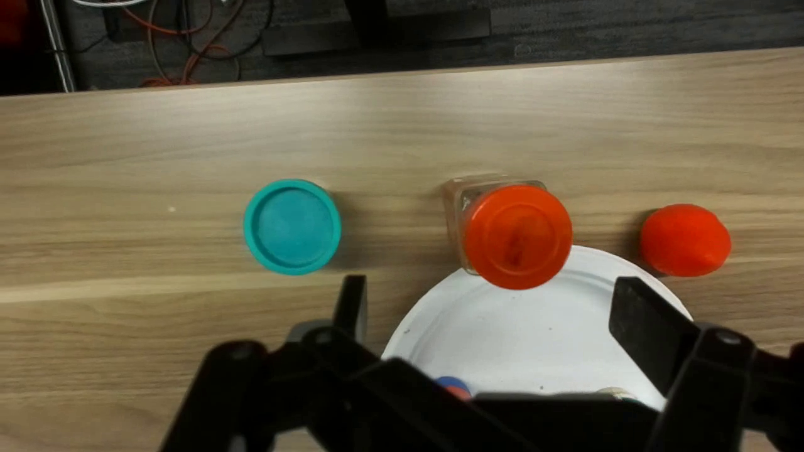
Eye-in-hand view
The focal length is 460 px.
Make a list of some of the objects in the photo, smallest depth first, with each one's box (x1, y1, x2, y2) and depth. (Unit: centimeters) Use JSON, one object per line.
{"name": "red-orange object", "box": [464, 185, 572, 289], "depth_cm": 18.5}
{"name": "teal round container", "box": [244, 180, 342, 275], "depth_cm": 24.5}
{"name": "red-orange object", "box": [641, 204, 732, 277], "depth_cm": 25.4}
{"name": "white plate", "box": [383, 245, 692, 410], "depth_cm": 30.4}

